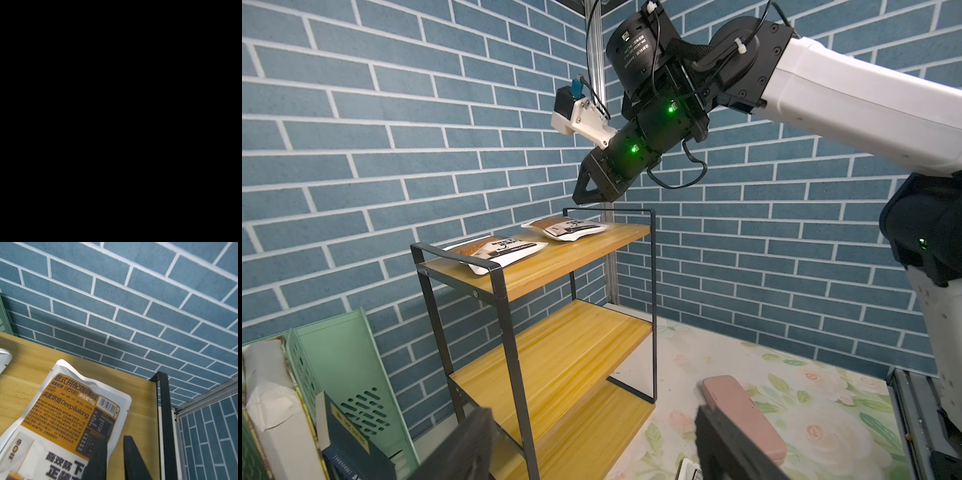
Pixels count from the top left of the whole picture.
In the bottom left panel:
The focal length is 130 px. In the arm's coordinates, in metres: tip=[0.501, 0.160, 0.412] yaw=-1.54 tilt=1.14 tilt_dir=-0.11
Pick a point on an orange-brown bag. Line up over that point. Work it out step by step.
Orange-brown bag: pixel (63, 417)
Where the gripper would land: (97, 450)
Offset right in the image ≈ -0.037 m
Offset up in the image ≈ 0.021 m
Image right, in the arm's axes = (cos(yaw), sin(yaw)) = (cos(-1.54), sin(-1.54)) = (0.031, -1.000)
Image up, in the arm's axes = (-sin(yaw), cos(yaw)) = (1.000, 0.031)
Move = offset right × image right + offset up × image up = -0.037 × (0.031, -1.000) + 0.021 × (1.000, 0.031) = (0.020, 0.038) m
Goal = tip + move = (0.501, 0.160) + (0.020, 0.038) = (0.521, 0.198) m
Length of the move = √(0.020² + 0.038²) = 0.043 m
Already lined up (within 0.02 m)? 0.043 ≥ 0.02, so no
